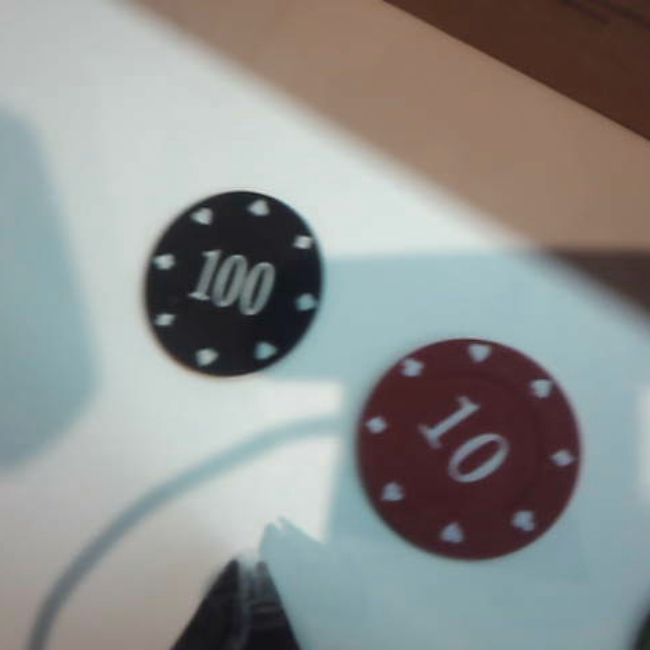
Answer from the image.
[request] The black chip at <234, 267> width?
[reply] Approximately 38 mm
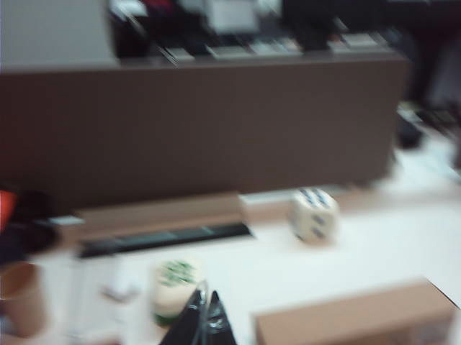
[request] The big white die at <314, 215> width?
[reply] Approximately 105 mm
